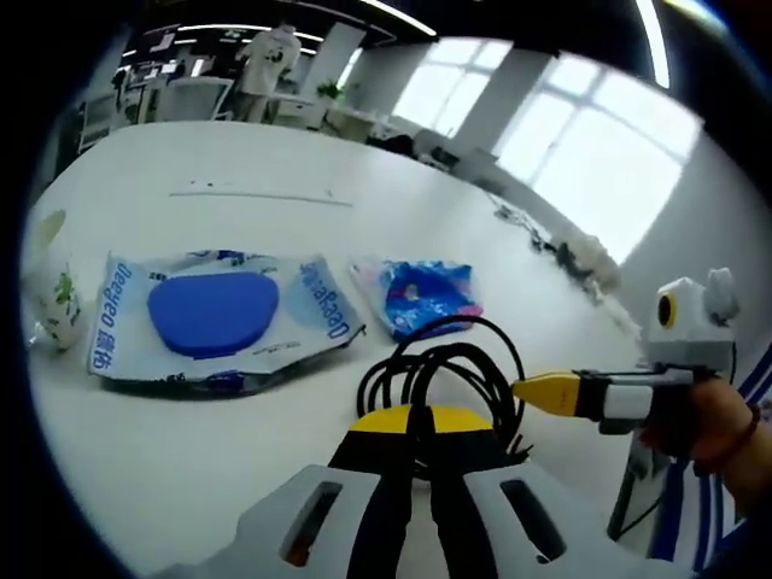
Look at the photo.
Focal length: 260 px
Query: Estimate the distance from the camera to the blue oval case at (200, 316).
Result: 13.0 centimeters
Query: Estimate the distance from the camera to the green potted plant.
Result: 236.0 centimeters
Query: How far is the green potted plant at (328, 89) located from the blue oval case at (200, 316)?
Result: 359.8 centimeters
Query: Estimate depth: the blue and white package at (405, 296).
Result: 25.2 centimeters
